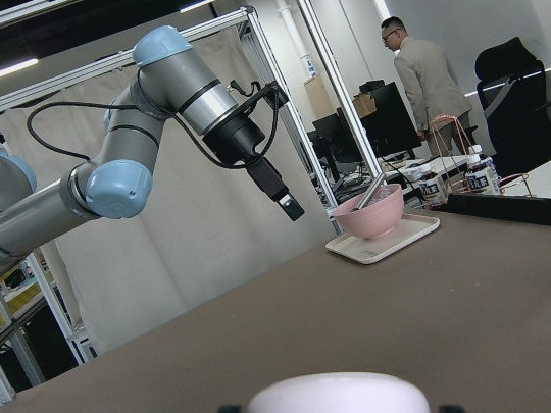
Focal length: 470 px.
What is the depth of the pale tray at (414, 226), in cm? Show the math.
Actual size ≈ 25.4 cm
Edges: (339, 253), (439, 223)
Size in the image = √((439 - 339)² + (253 - 223)²) = 104 px
Depth = focal length × actual size / size in the image = 470 × 25.4 / 104 = 114.8 cm
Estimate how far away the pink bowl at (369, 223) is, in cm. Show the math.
Actual size ≈ 16.8 cm
Edges: (341, 225), (403, 204)
Size in the image = √((403 - 341)² + (225 - 204)²) = 65 px
Depth = focal length × actual size / size in the image = 470 × 16.8 / 65 = 121.5 cm
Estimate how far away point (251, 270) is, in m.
1.95
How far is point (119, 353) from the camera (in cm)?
120.4
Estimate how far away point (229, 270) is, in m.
1.93
